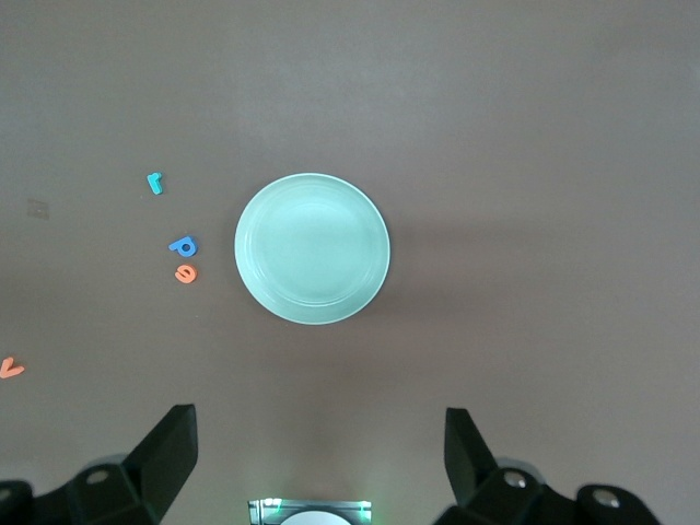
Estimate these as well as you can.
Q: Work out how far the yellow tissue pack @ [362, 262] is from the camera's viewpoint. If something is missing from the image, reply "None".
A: None
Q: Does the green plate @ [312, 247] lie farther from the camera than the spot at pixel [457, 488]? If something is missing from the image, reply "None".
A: Yep.
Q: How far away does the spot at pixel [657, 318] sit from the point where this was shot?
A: Relative to the camera, the spot at pixel [657, 318] sits at a depth of 574 millimeters.
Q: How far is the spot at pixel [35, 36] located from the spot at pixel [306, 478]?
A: The actual distance between the spot at pixel [35, 36] and the spot at pixel [306, 478] is close to 705 millimeters.
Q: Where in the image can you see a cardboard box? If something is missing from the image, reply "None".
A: None
